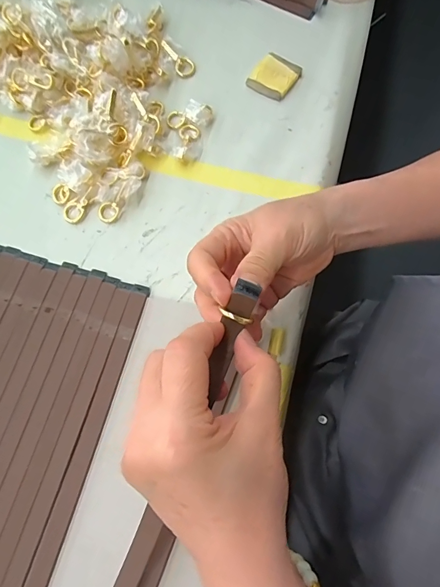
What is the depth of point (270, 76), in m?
0.42
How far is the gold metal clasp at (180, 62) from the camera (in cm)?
43.6
